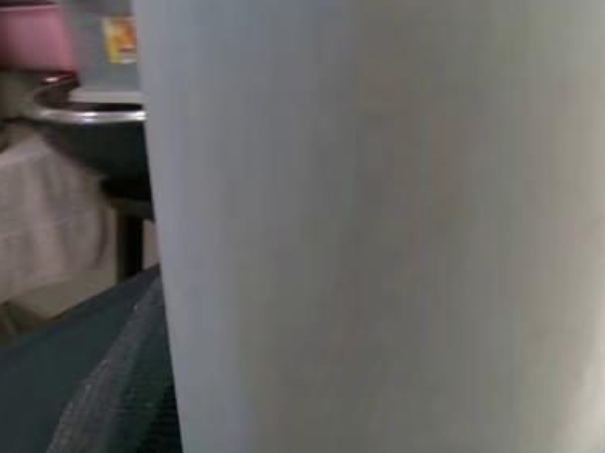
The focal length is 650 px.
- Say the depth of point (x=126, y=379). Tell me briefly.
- About 3 inches.
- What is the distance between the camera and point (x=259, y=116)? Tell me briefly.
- Its depth is about 2 inches.
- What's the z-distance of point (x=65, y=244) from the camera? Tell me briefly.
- Around 36 inches.
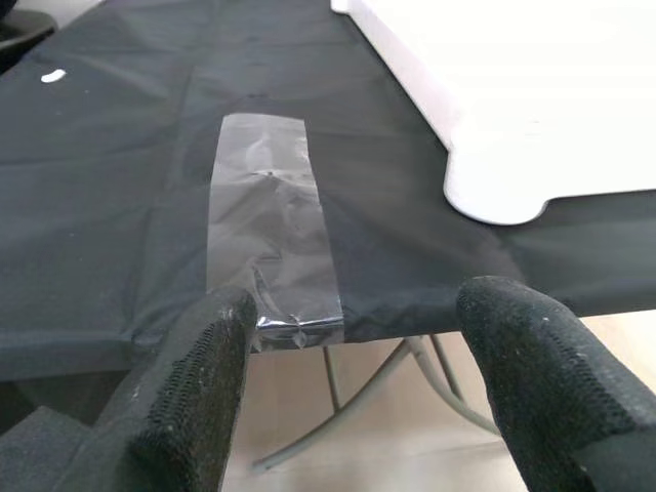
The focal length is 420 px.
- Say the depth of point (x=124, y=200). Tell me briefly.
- About 9 inches.
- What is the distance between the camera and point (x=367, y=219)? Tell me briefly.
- Its depth is about 9 inches.
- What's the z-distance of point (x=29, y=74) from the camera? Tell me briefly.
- Around 15 inches.
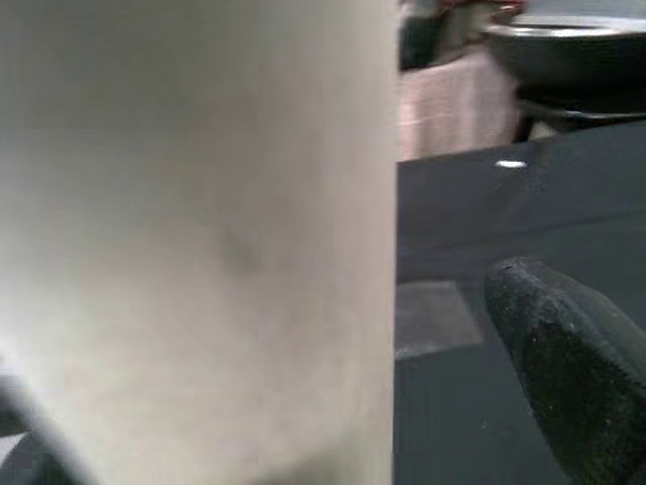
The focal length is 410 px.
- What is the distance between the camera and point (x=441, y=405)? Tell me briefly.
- Its depth is about 9 inches.
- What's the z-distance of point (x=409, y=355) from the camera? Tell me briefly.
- Around 10 inches.
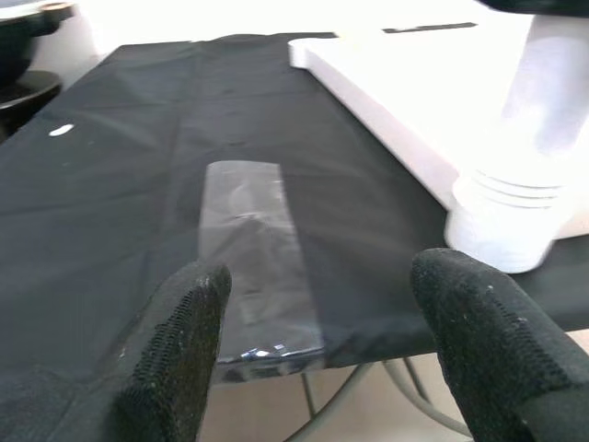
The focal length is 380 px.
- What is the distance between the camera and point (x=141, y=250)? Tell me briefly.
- Its depth is about 9 inches.
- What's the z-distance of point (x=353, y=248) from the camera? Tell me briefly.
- Around 9 inches.
